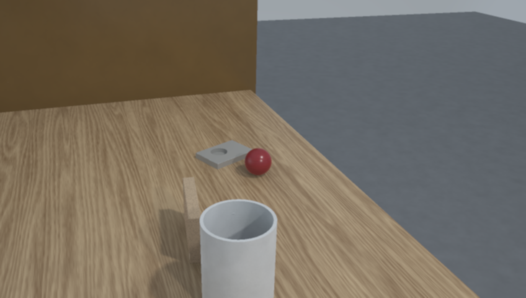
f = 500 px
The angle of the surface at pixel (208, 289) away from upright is 0 degrees.
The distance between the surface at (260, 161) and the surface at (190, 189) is 6.1 inches.
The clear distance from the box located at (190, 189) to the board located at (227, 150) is 5.1 inches.
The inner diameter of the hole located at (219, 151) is 1.0 inches.
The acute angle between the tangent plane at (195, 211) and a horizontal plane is 0 degrees.
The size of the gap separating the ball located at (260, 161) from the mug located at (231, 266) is 6.9 inches.
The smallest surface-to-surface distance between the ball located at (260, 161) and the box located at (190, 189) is 4.8 inches.
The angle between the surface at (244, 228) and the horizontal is 90 degrees.
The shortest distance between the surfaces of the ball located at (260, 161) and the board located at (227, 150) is 1.2 inches.
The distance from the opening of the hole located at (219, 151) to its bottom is 0.3 inches.
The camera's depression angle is 25 degrees.
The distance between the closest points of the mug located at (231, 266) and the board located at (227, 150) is 8.1 inches.
